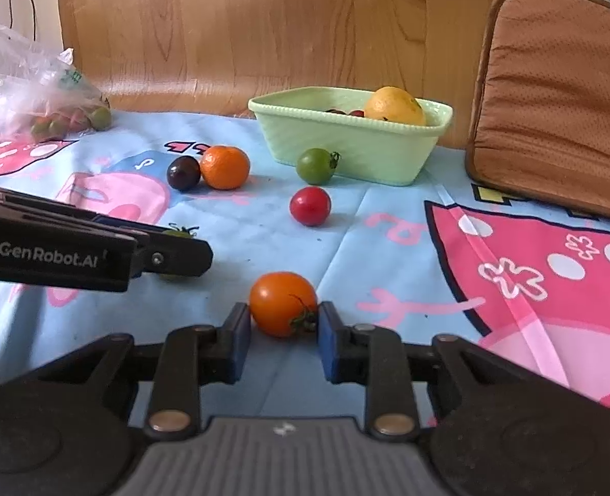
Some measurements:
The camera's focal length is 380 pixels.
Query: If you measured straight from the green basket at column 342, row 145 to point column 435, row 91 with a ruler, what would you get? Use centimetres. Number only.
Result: 22.1
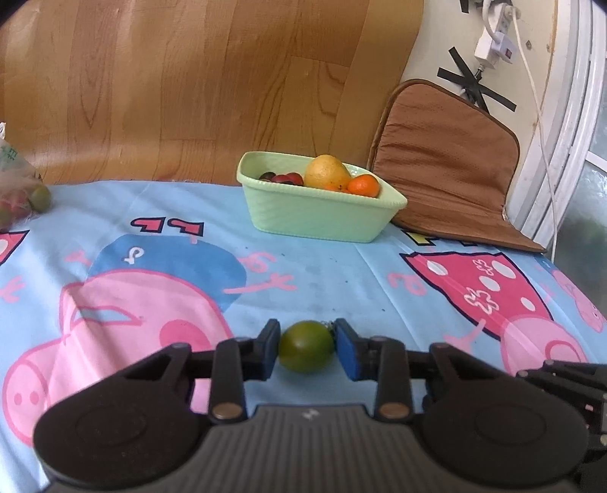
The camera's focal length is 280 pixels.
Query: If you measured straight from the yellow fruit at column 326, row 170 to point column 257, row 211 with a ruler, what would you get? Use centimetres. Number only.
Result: 11.9
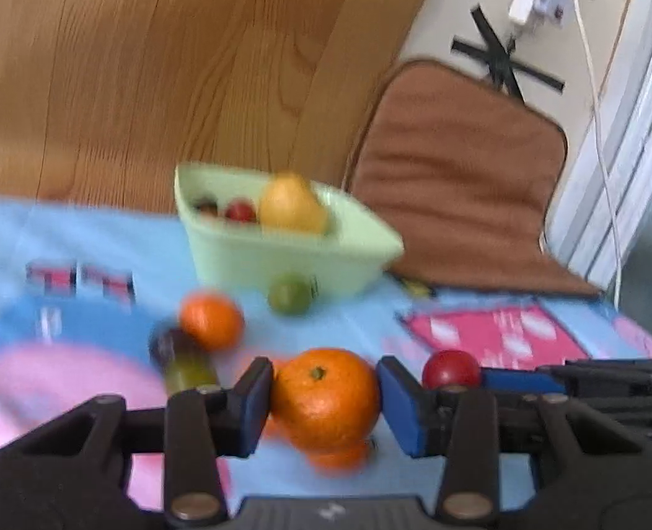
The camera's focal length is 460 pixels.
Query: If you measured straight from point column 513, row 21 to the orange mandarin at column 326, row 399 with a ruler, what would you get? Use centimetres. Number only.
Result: 54.5
